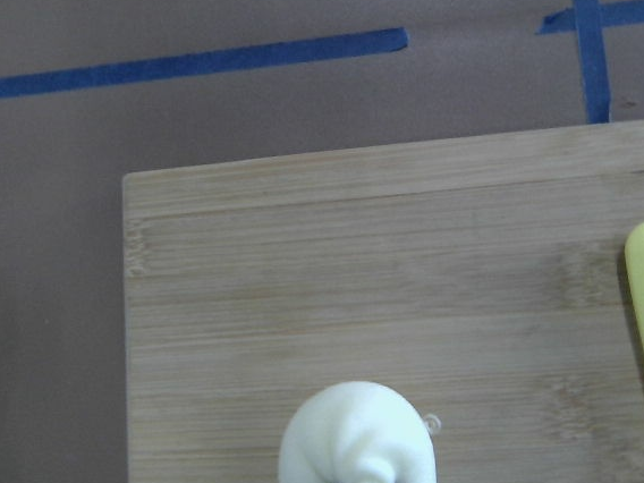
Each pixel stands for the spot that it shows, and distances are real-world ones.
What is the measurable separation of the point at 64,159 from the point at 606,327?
22.7 cm

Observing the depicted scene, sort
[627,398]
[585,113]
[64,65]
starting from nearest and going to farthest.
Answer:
1. [627,398]
2. [585,113]
3. [64,65]

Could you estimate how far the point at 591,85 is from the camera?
20.6cm

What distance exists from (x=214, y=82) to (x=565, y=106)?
0.474 feet

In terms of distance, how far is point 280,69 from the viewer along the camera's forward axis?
222 millimetres

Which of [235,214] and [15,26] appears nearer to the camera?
[235,214]

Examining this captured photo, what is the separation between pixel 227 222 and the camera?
0.204 m

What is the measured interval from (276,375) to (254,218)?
6.0cm

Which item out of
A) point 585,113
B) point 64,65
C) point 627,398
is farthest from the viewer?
point 64,65

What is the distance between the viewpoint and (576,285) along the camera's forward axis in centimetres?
18.4

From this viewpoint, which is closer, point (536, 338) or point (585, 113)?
point (536, 338)

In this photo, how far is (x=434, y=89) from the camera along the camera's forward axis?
0.213 metres

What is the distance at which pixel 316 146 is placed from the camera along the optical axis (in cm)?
21.6

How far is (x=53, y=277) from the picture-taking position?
0.225 m

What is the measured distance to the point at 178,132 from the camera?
0.225 m

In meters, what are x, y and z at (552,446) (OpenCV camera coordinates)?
(0.079, 0.070, 0.180)

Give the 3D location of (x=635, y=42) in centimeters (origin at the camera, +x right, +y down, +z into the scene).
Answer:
(12.4, -7.9, 20.5)

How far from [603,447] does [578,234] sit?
7.3cm

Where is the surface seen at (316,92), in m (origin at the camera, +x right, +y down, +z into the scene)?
(-0.002, -0.063, 0.219)

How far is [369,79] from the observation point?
0.712 ft

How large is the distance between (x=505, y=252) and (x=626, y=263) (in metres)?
0.040

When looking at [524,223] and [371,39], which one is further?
[371,39]

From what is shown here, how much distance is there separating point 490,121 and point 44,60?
197 mm
